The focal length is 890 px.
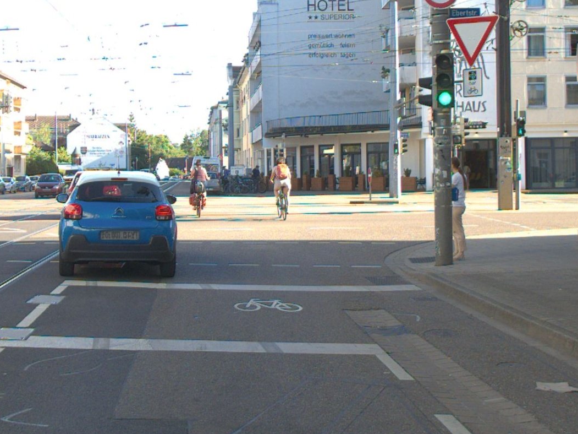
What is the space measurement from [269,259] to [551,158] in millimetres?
42484

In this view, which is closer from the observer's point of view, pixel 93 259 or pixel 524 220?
pixel 93 259

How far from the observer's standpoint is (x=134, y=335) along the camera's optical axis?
8573 millimetres

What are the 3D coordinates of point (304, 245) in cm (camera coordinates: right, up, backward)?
(32, -55, -1832)

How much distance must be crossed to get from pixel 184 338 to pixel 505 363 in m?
2.91

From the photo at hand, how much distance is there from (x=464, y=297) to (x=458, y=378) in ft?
13.0

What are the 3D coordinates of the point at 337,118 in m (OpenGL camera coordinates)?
(3.54, 6.85, -64.92)

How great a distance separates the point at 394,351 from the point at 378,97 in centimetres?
5814

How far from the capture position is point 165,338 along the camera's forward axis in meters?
8.49

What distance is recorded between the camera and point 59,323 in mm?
9112

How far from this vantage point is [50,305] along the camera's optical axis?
10.0 meters

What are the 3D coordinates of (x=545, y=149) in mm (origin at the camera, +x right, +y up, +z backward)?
(15469, 3904, -54905)

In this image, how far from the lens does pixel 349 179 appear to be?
186ft

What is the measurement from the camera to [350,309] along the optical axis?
34.9ft

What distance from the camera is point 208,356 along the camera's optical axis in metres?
7.57

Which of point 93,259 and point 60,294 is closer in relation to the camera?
point 60,294

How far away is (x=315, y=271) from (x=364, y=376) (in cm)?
697

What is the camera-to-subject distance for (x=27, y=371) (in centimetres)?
683

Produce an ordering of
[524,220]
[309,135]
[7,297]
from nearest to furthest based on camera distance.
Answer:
[7,297] → [524,220] → [309,135]

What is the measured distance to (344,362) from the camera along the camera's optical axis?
7.65m

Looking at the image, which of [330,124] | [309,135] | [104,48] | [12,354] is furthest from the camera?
[330,124]

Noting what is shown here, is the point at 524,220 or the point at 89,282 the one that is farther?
the point at 524,220

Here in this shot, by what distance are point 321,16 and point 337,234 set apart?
4585cm
